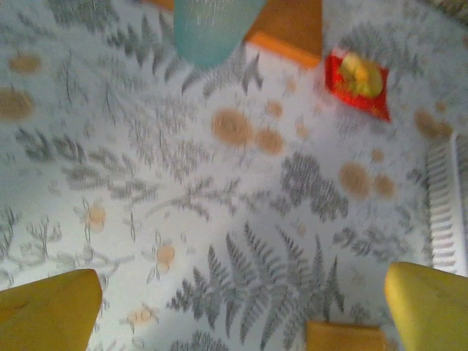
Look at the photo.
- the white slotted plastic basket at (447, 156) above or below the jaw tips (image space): above
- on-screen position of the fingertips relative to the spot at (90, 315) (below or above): above
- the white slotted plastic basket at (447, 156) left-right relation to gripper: right
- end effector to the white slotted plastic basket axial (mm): 236
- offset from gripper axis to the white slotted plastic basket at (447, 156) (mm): 243 right, 51 down
